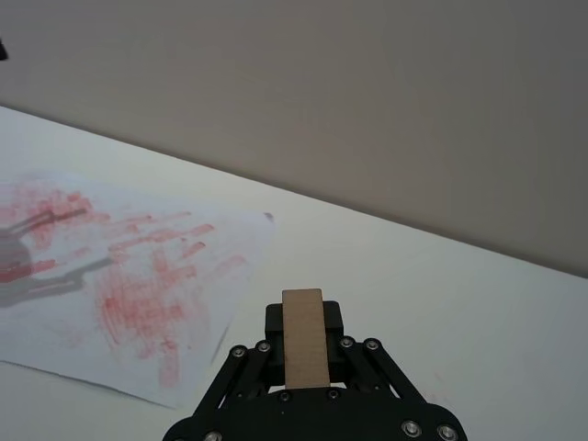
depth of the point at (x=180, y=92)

I'd say 41.6 cm.

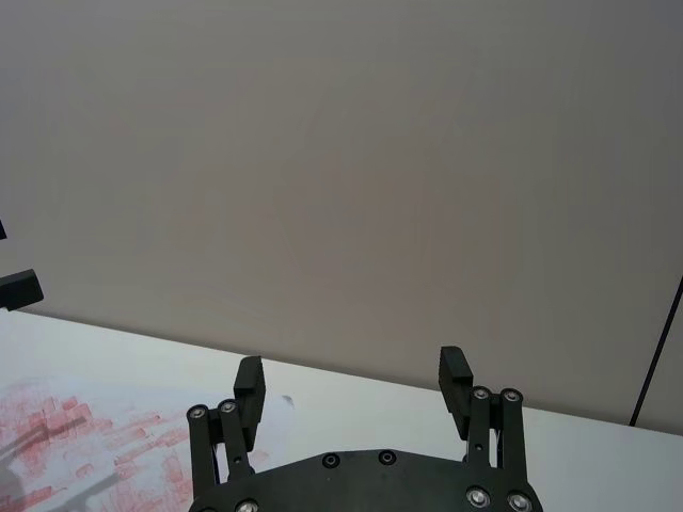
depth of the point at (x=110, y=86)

I'd say 41.0 cm.

